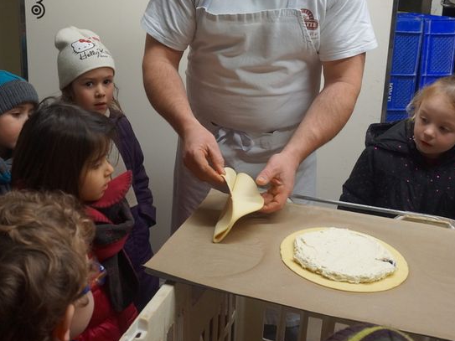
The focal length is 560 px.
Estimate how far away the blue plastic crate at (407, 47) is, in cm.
218.2
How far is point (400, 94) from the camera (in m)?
2.221
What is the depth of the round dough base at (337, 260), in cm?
97.3
